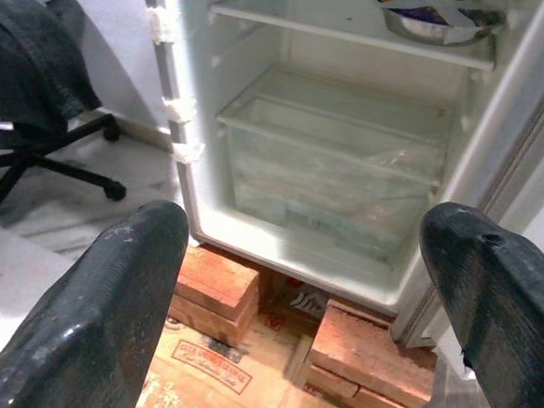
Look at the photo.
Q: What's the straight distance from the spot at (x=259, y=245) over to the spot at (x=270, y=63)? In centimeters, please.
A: Roughly 37.0 centimeters.
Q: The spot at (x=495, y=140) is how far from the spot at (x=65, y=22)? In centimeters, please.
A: Roughly 100.2 centimeters.
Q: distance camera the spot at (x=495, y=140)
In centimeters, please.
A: Roughly 36.9 centimeters.
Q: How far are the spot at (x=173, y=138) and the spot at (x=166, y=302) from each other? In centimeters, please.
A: Roughly 54.1 centimeters.
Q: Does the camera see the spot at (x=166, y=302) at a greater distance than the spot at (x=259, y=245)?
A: No.
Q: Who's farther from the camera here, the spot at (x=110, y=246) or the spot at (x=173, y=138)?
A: The spot at (x=173, y=138).
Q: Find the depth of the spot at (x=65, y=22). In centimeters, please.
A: Roughly 93.0 centimeters.
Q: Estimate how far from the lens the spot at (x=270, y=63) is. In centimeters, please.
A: Roughly 76.2 centimeters.
